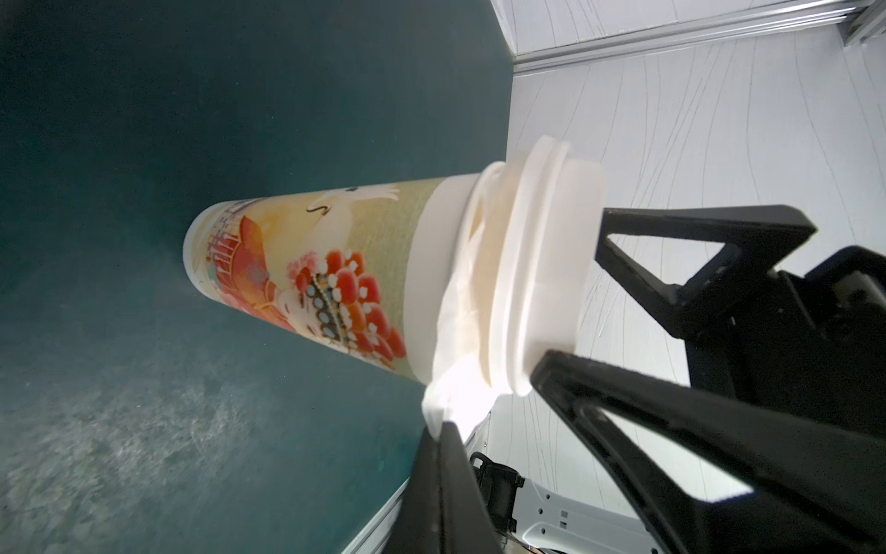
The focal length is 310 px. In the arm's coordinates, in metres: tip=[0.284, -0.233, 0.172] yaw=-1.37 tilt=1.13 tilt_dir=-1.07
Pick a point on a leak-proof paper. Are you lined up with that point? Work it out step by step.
Leak-proof paper: at (467, 306)
Spot straight below the gripper: (167, 345)
Error right in the image ≈ 0.000 m
Error up in the image ≈ 0.043 m
Image right, in the arm's axes = (cos(yaw), sin(yaw)) = (cos(-1.37), sin(-1.37)) = (0.199, -0.980)
Image up, in the arm's axes = (-sin(yaw), cos(yaw)) = (0.980, 0.199)
Move = error right * image right + error up * image up = 0.000 * (0.199, -0.980) + 0.043 * (0.980, 0.199) = (0.042, 0.009) m
Target = tip + move = (0.284, -0.233) + (0.042, 0.009) = (0.326, -0.224) m
Length of the move = sqrt(0.042^2 + 0.009^2) = 0.043 m
Lined up (within 0.02 m)? 0.043 >= 0.02, so no
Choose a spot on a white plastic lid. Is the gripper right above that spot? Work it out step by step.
White plastic lid: at (552, 267)
Spot straight below the gripper: (167, 345)
Error right in the image ≈ 0.010 m
Error up in the image ≈ 0.052 m
Image right, in the arm's axes = (cos(yaw), sin(yaw)) = (cos(-1.37), sin(-1.37)) = (0.199, -0.980)
Image up, in the arm's axes = (-sin(yaw), cos(yaw)) = (0.980, 0.199)
Move = error right * image right + error up * image up = 0.010 * (0.199, -0.980) + 0.052 * (0.980, 0.199) = (0.053, 0.001) m
Target = tip + move = (0.284, -0.233) + (0.053, 0.001) = (0.337, -0.232) m
Length of the move = sqrt(0.053^2 + 0.001^2) = 0.053 m
Lined up (within 0.02 m)? 0.053 >= 0.02, so no
